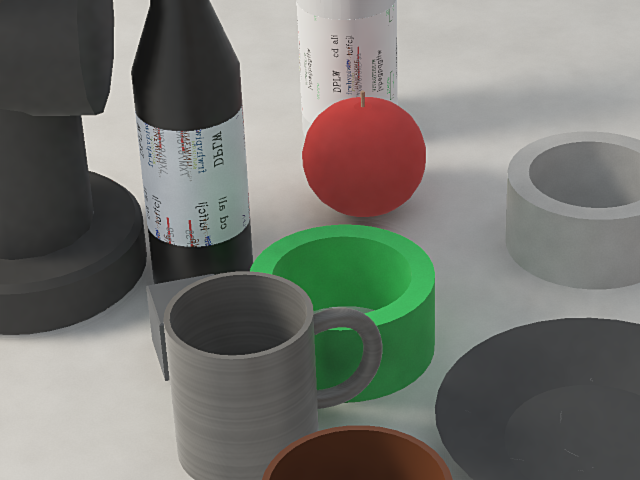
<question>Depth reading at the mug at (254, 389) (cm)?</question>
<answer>79.4</answer>
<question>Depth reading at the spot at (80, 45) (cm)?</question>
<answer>86.4</answer>
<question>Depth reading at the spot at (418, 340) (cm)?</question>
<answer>88.8</answer>
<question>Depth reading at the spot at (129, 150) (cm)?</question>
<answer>111.9</answer>
